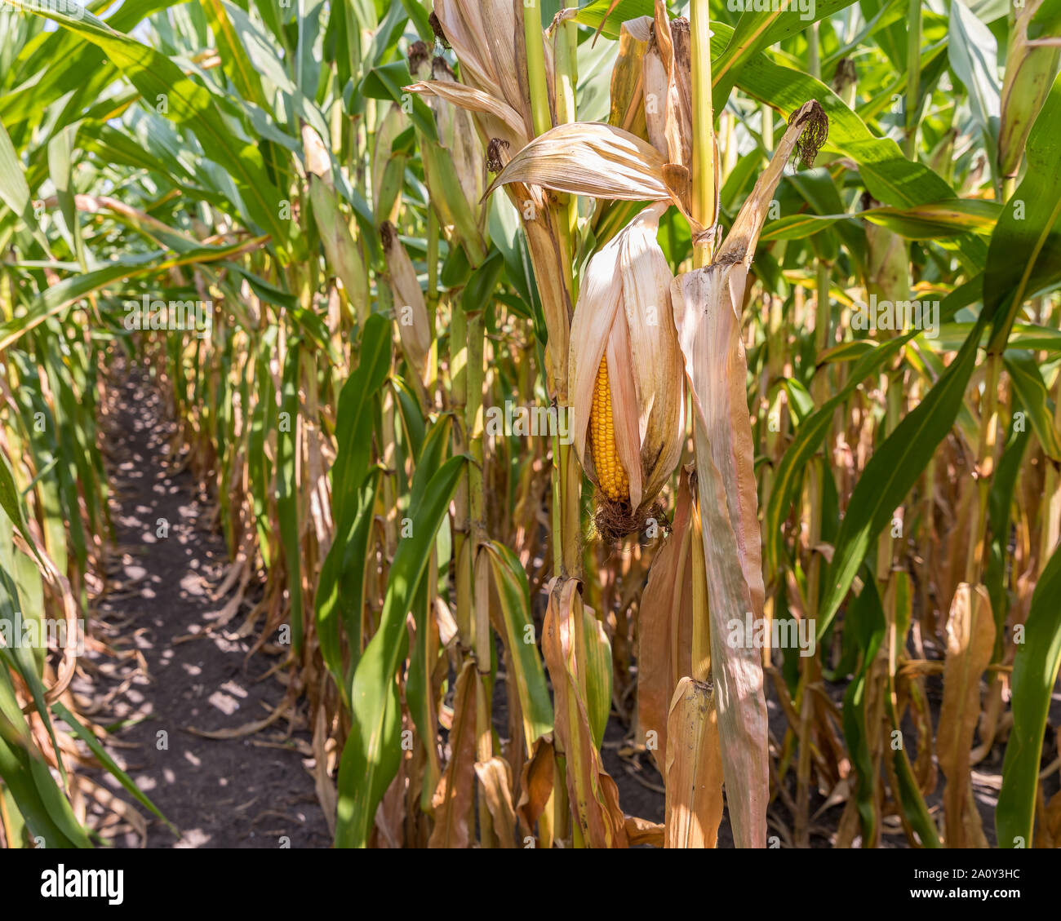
Prompt: How far from the yellow corn kernels at (605,440) is point (650,362)?
Response: ~89 millimeters

Prompt: What's the range from the camera to the yellow corn kernels?
Response: ~933 millimeters

Prompt: Estimate the camera's range to point (616,419).
Response: ~917 millimeters

